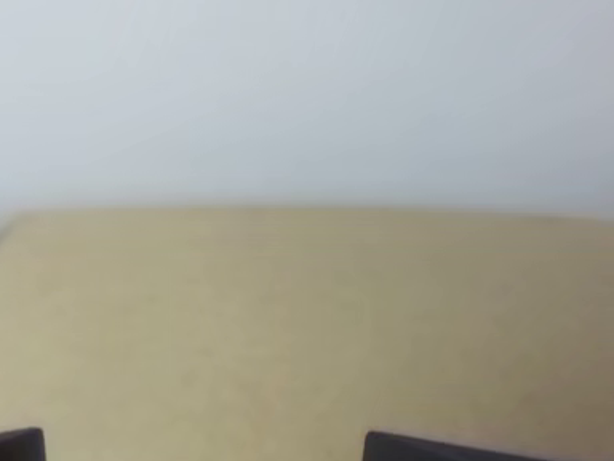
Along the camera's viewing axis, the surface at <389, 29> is 71.0 cm out.
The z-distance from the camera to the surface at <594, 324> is 40.3 cm.
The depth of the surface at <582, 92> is 75.0 cm.
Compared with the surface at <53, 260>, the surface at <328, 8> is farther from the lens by 24.1 cm.
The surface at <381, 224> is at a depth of 55.4 cm.
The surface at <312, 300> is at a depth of 41.3 cm.
